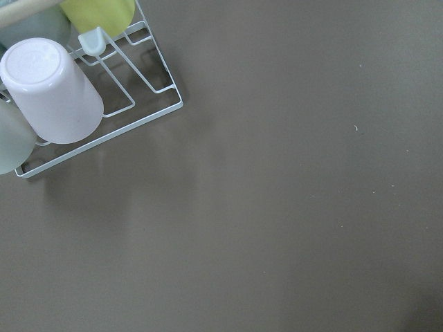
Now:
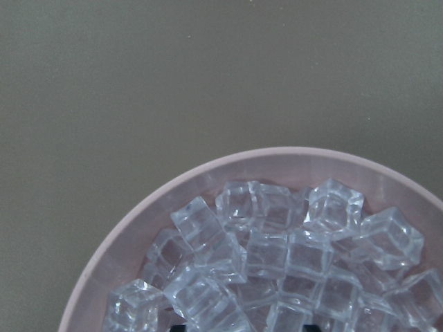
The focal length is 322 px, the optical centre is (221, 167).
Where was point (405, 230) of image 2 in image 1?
out of view
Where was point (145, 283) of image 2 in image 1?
out of view
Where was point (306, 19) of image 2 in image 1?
[414, 197]
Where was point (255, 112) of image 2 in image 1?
[400, 268]
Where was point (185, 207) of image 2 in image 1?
out of view
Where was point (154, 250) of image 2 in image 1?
out of view
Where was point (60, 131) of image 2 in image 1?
[282, 306]
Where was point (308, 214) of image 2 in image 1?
out of view
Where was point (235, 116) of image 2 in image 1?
[388, 273]
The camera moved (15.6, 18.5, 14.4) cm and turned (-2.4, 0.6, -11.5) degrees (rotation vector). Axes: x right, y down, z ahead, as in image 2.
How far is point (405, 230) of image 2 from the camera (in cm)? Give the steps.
In image 1: out of view, so can't triangulate
Estimated depth ~ 16.1 cm
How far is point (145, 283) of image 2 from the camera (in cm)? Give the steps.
In image 1: out of view, so can't triangulate
Estimated depth ~ 16.9 cm
